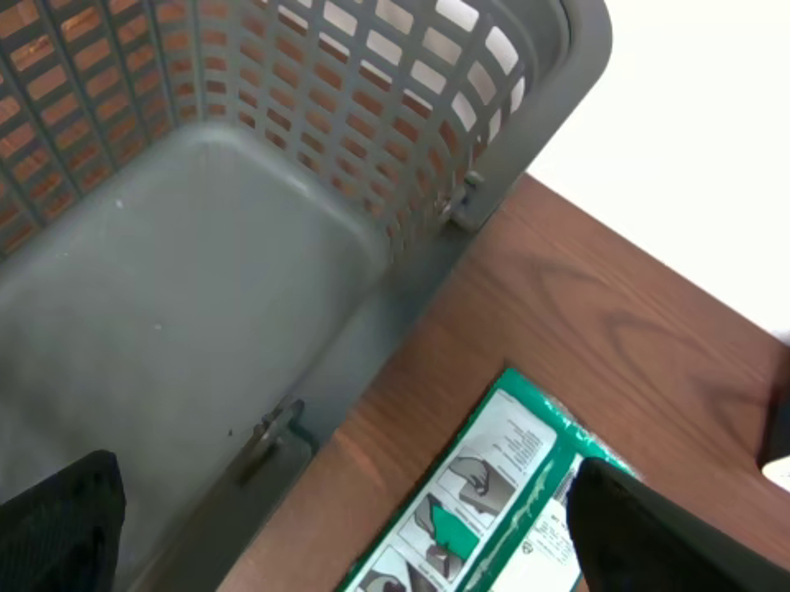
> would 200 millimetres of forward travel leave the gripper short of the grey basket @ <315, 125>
Yes
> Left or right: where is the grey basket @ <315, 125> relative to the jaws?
Left
